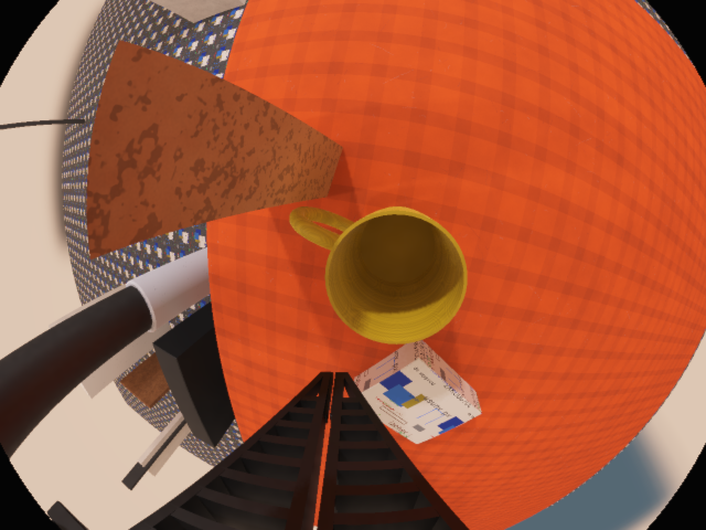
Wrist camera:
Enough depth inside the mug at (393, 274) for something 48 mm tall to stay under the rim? Yes
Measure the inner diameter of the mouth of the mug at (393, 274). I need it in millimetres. 69
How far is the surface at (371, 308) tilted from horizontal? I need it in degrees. 87
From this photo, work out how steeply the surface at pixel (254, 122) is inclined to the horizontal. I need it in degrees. 90
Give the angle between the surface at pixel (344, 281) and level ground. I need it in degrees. 87
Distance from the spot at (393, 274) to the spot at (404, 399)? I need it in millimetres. 120
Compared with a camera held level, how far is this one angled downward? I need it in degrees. 69
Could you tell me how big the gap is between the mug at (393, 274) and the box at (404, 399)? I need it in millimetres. 54
